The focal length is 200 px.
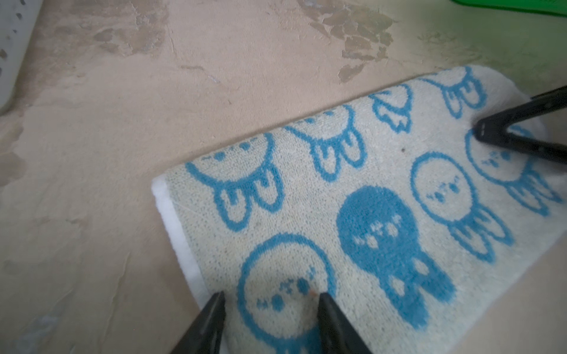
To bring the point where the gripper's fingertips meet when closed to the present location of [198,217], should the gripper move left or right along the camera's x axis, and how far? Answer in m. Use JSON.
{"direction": "left", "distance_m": 0.037}

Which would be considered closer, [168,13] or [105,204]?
[105,204]

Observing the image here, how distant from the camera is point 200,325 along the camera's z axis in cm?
7.4

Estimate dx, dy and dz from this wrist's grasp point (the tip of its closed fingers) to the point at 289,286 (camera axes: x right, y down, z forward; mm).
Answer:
(9, 2, 3)

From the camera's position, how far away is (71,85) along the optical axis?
134 mm

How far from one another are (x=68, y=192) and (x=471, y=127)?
27.0cm

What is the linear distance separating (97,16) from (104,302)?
194mm

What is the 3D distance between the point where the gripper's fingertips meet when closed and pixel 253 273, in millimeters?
10

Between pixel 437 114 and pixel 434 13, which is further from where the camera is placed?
pixel 434 13

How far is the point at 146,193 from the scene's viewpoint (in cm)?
11.7

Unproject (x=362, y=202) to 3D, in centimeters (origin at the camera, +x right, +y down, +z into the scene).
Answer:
(5.3, 1.7, 11.8)

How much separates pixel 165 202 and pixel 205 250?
1.25 inches

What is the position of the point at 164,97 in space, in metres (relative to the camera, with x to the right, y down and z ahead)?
(-0.077, -0.049, 0.141)

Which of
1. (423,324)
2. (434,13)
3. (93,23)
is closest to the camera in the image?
(423,324)

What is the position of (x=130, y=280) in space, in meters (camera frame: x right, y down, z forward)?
(-0.072, 0.052, 0.101)

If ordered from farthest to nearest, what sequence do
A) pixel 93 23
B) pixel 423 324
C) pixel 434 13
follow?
pixel 434 13 → pixel 93 23 → pixel 423 324

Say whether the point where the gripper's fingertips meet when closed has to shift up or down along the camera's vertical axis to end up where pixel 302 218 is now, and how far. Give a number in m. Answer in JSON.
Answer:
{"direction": "up", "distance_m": 0.027}

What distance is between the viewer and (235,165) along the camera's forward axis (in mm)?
114

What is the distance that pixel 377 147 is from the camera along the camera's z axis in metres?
0.131

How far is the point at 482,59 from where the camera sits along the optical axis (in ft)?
0.708

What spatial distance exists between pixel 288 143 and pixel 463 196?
0.120 m

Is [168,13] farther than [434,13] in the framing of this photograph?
No

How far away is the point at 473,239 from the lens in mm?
120

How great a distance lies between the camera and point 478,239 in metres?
0.121

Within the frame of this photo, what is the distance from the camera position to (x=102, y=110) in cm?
13.1

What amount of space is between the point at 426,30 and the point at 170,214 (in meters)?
0.302

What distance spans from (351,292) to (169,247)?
99 millimetres
